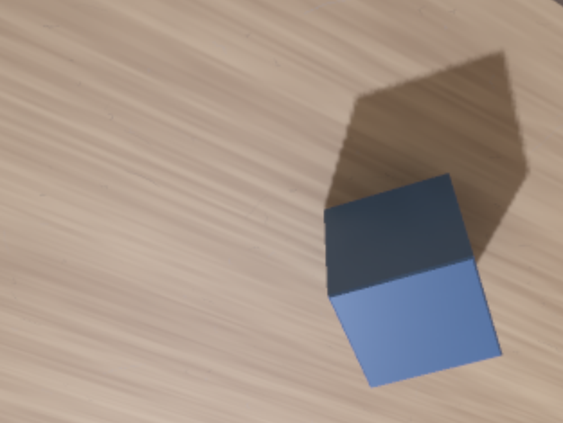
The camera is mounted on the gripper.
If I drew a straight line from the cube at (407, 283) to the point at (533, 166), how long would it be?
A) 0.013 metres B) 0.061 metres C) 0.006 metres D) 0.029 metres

B

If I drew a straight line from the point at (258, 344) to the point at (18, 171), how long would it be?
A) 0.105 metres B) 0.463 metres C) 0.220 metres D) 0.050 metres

A

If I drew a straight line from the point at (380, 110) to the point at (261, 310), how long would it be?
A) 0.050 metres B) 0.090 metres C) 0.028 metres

B

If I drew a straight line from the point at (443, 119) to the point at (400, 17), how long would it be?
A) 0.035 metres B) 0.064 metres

A

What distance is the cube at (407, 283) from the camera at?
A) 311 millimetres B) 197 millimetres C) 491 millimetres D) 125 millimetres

B

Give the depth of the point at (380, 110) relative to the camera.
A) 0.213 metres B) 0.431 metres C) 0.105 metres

A

